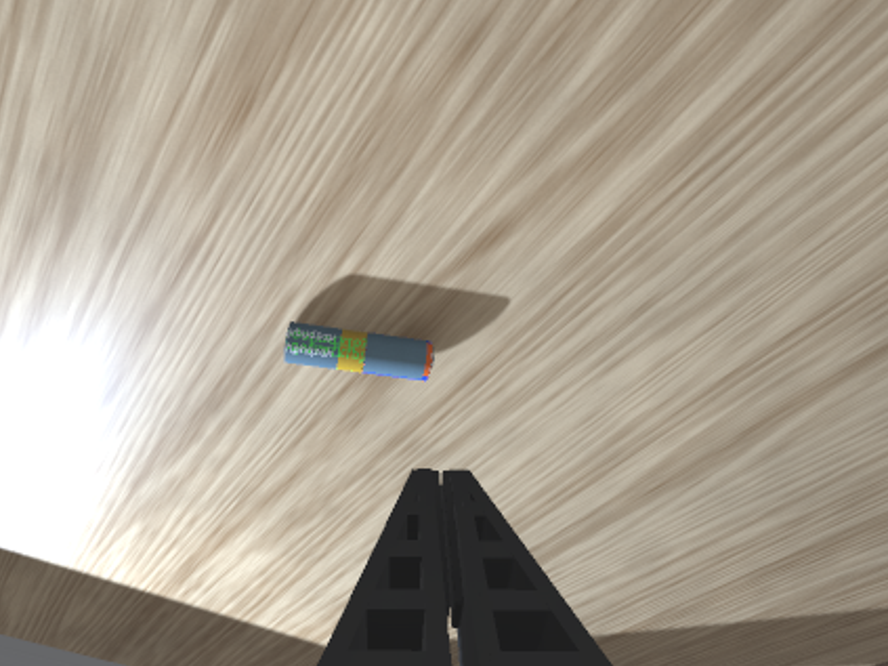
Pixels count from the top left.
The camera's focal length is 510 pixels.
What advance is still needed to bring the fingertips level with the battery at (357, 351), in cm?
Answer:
Around 6.8 centimetres to go.
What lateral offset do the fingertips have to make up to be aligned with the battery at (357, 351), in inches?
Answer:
Roughly 0.9 inches to the left for the battery at (357, 351).
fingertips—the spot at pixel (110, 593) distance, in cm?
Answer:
Something like 28.6 centimetres.
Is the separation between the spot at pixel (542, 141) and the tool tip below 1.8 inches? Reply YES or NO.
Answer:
NO
